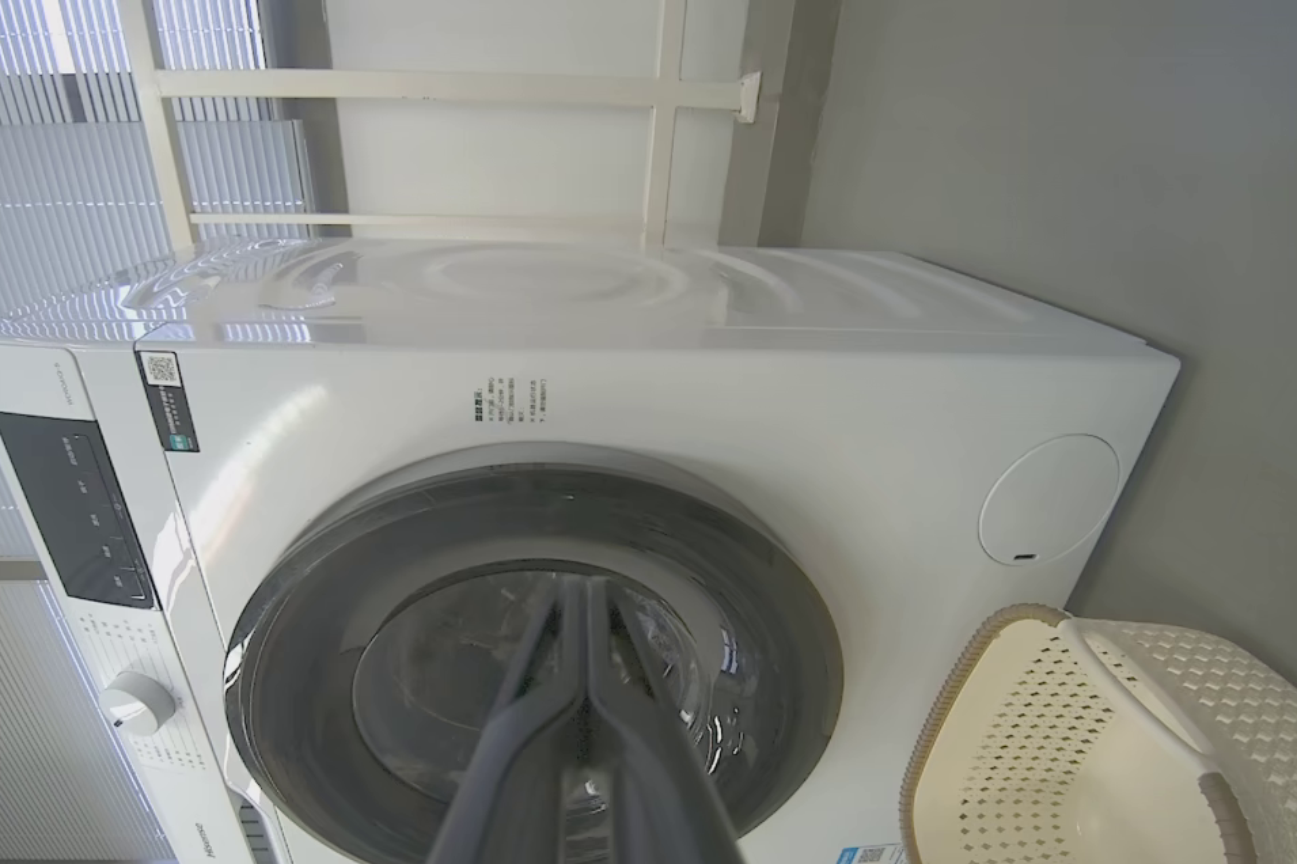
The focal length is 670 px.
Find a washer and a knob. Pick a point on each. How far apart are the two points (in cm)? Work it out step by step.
Washer: at (340, 436), depth ≈ 41.8 cm
Knob: at (135, 701), depth ≈ 51.0 cm
Offset in the image plane ≈ 27.6 cm
Depth offset = 51.0 − 41.8 = 9.2 cm
Distance = √(offset in the image plane² + depth offset²) = √(27.6² + 9.2²) = 29.1 cm
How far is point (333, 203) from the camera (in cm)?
112.2
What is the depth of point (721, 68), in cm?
103.3
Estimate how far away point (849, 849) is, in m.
0.666
